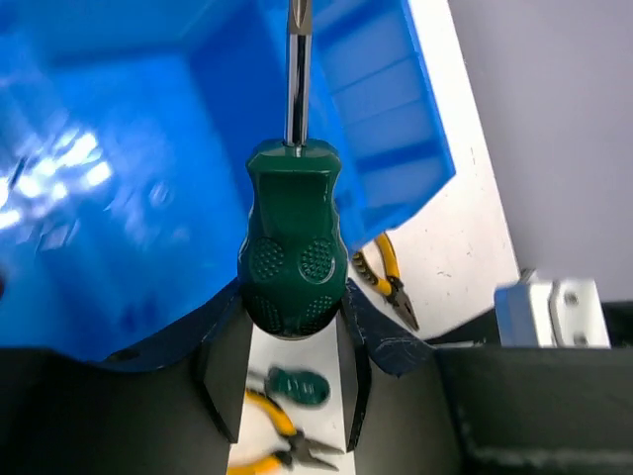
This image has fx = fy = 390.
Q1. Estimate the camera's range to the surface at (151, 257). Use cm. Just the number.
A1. 29.0

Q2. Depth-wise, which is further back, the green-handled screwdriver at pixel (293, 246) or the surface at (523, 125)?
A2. surface at (523, 125)

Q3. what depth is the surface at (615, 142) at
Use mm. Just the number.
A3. 579

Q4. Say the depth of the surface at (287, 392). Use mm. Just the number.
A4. 339

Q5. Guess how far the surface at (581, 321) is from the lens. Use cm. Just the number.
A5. 18.2

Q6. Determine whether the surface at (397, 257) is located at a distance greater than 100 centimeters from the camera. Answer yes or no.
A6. no

